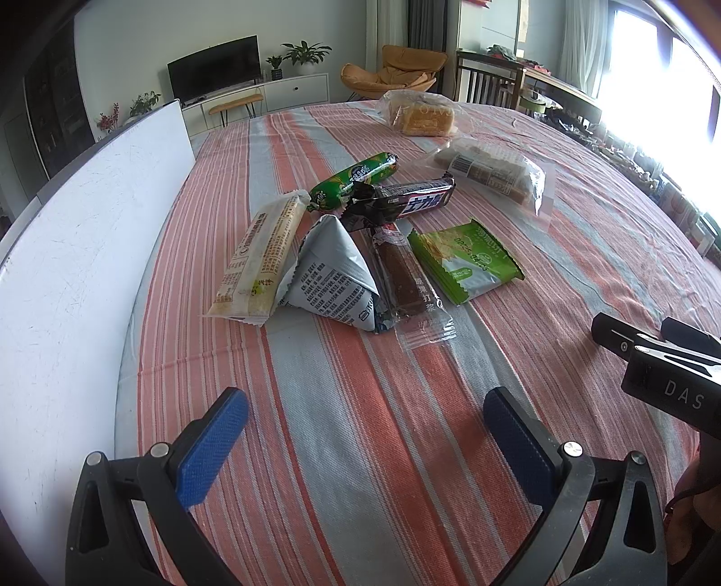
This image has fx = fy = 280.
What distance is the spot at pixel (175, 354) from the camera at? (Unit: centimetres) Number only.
12.3
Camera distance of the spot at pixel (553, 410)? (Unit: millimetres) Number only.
104
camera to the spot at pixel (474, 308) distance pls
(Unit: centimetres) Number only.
14.0
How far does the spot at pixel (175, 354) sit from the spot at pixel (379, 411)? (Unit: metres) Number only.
0.110
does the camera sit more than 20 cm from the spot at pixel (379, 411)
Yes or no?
no
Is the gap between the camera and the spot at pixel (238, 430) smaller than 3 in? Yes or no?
no
